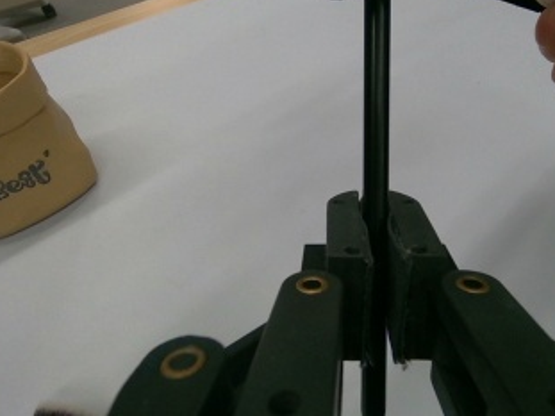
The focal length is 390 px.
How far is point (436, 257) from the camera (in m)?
0.08
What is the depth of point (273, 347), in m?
0.06
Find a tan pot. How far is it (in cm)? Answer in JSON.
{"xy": [24, 170], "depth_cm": 19.9}
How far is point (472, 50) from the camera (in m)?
0.34
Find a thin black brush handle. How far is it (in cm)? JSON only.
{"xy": [375, 224], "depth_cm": 9.4}
